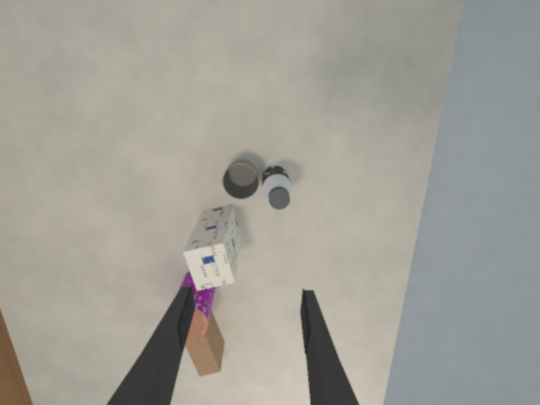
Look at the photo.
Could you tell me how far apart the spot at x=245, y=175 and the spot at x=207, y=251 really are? roughly 167 millimetres
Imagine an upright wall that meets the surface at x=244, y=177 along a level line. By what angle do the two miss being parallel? roughly 90°
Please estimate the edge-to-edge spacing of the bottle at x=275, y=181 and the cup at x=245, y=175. roughly 5 millimetres
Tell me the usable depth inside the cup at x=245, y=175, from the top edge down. roughly 56 millimetres
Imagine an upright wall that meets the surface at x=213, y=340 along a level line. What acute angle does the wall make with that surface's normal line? roughly 89°
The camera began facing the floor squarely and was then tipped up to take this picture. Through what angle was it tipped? roughly 20°
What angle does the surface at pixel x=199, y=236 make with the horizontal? roughly 90°
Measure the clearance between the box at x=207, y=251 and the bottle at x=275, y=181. roughly 69 millimetres
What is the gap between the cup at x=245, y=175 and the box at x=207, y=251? roughly 34 millimetres
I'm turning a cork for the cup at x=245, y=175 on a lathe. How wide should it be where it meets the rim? roughly 56 millimetres
